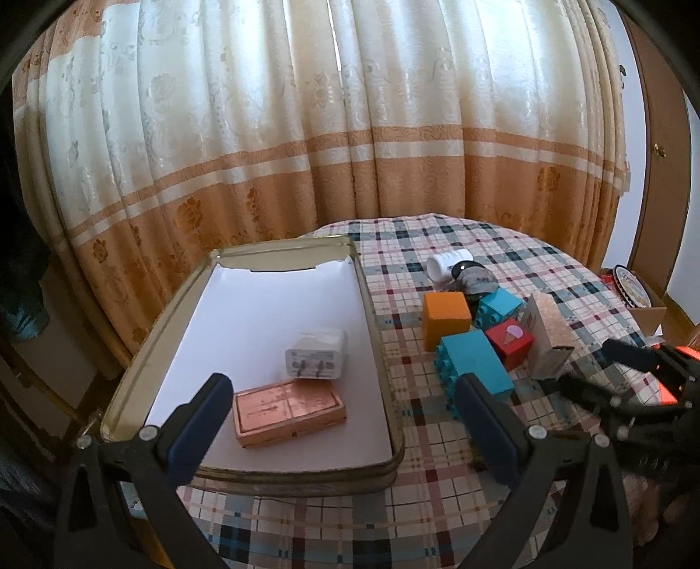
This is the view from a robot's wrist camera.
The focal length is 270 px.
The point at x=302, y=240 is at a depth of 34.8 cm.
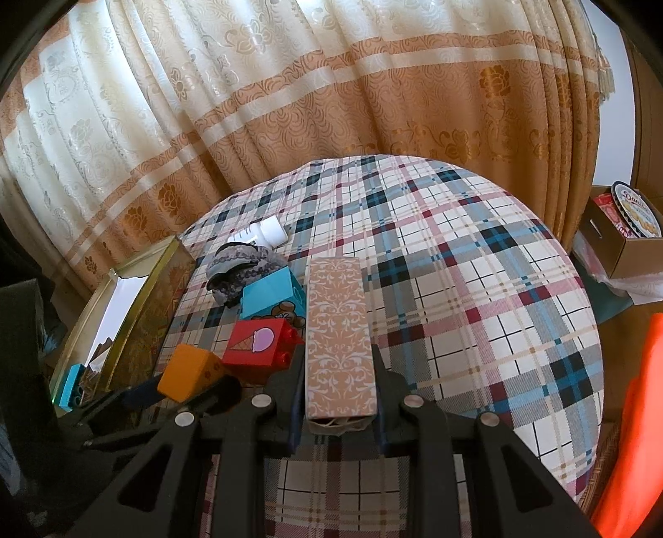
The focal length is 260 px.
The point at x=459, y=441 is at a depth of 5.8 cm.
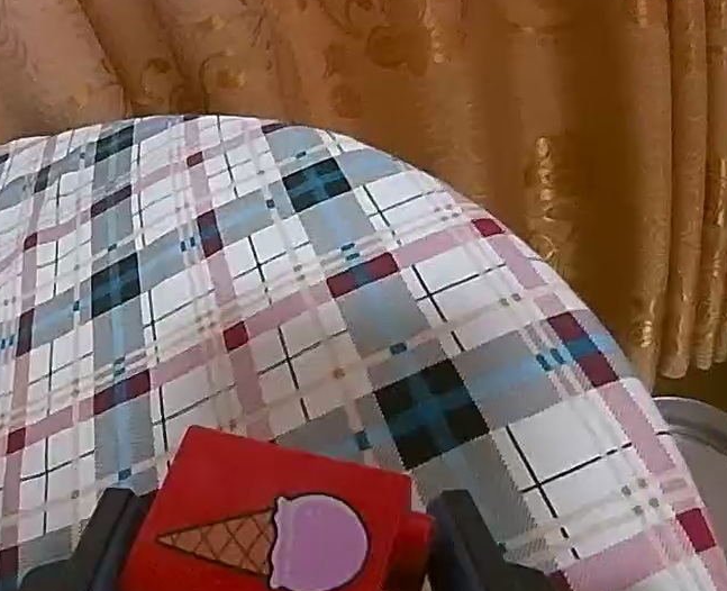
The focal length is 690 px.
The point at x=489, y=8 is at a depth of 53.5 cm.
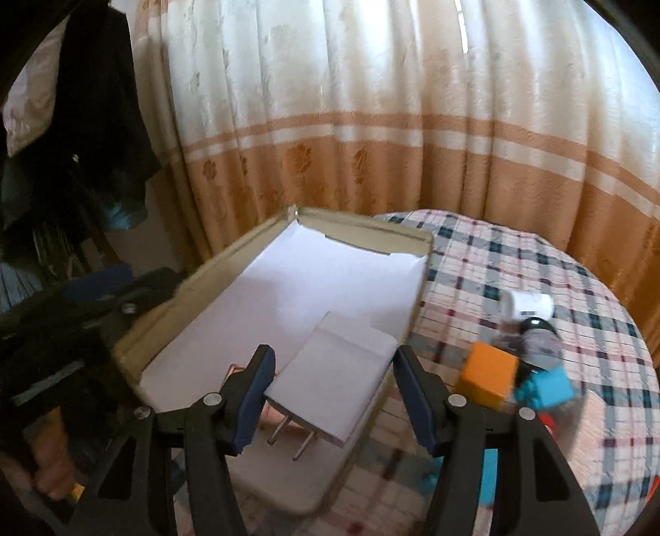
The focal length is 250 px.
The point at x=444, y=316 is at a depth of 23.9 cm.
